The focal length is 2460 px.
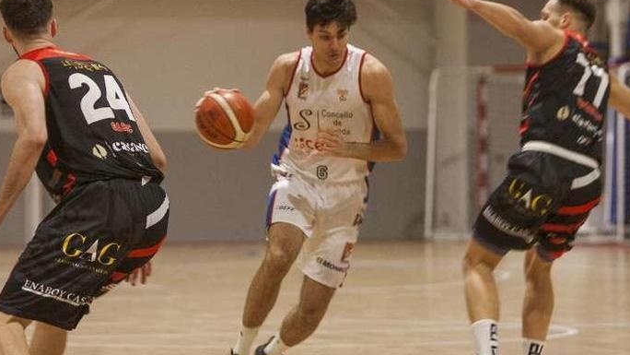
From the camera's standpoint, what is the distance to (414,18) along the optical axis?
4378cm

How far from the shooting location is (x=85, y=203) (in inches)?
371

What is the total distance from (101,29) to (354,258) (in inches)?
363

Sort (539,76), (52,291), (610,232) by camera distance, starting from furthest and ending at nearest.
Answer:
1. (610,232)
2. (539,76)
3. (52,291)

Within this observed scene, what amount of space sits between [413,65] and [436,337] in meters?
26.5

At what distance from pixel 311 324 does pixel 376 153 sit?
36.7 inches

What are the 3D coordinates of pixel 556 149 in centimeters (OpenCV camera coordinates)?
(112, -13, 1137)

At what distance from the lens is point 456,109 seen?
4245cm

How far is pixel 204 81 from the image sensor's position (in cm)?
4189

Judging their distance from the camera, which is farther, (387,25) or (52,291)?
(387,25)

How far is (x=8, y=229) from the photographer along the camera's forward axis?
40.2m

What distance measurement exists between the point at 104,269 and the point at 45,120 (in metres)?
0.66

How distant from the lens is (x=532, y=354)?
11676mm

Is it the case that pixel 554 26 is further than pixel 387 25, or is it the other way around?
pixel 387 25

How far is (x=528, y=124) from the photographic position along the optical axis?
11538 millimetres

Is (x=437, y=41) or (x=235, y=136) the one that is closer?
(x=235, y=136)

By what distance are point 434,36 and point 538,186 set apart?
107 ft

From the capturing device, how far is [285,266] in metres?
12.3

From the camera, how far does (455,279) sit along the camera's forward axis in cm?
2637

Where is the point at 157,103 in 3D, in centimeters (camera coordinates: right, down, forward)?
(-265, -124, 4142)

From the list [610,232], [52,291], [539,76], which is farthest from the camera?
[610,232]

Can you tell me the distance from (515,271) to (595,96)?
1724cm

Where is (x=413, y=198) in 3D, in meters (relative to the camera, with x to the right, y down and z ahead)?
(1.75, 0.38, 43.78)
